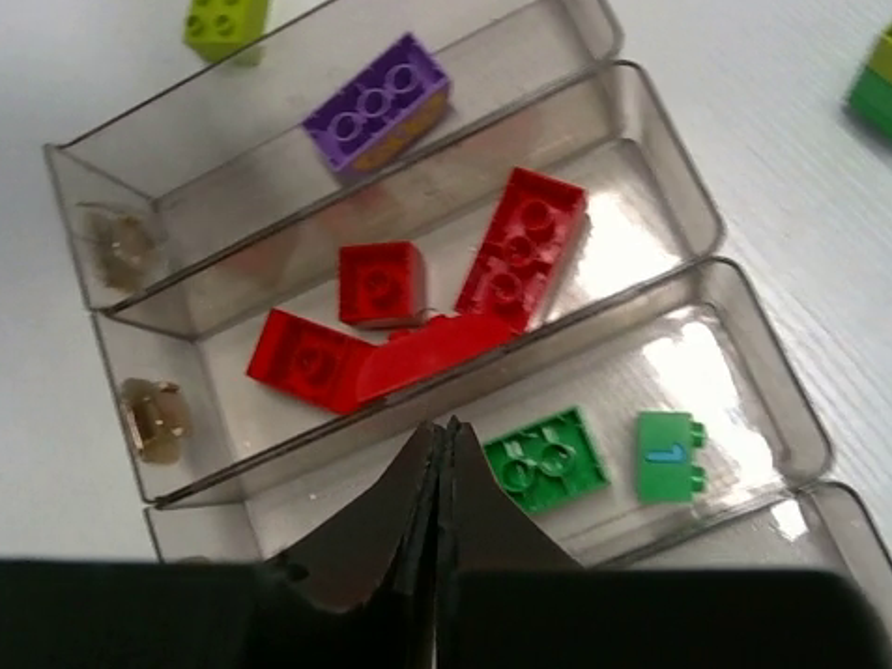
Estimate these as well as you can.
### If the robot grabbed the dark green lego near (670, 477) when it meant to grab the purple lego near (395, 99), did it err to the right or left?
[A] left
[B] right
B

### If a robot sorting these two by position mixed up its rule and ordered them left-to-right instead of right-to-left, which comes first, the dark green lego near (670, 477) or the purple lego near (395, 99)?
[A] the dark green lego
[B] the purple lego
B

